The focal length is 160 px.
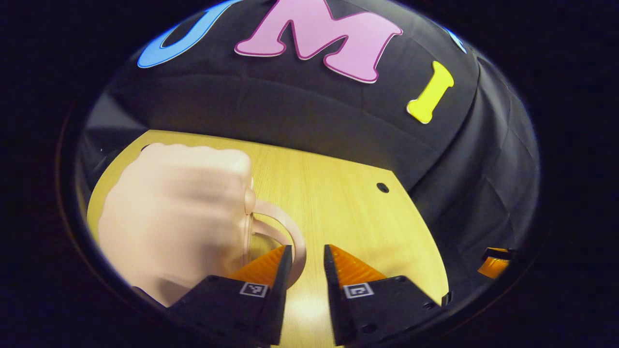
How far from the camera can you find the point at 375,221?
413 millimetres

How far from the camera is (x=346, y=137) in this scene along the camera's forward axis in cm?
53.0

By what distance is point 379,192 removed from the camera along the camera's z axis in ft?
1.751

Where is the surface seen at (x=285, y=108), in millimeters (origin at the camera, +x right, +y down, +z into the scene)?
(-70, -229, 410)

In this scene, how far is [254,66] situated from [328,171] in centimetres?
44.4

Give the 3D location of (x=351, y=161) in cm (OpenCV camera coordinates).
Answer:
(18.4, -7.6, 63.9)

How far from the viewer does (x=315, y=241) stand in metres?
0.317

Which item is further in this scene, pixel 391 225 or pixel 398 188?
pixel 398 188

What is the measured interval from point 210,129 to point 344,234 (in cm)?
56.7

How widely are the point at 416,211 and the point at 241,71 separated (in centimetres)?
79.8

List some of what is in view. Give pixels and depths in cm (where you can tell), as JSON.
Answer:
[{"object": "small pale pink suitcase", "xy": [179, 217]}, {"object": "wooden table", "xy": [338, 203], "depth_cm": 43.3}]

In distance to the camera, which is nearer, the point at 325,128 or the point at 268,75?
the point at 268,75

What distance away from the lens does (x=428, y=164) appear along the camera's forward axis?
0.652 m

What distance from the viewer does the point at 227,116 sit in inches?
15.95

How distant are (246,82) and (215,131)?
237 millimetres

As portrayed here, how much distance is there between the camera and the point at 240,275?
7.5 cm

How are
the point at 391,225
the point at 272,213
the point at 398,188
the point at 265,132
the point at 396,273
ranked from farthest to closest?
1. the point at 398,188
2. the point at 265,132
3. the point at 391,225
4. the point at 396,273
5. the point at 272,213

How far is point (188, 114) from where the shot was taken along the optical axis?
1.185 ft
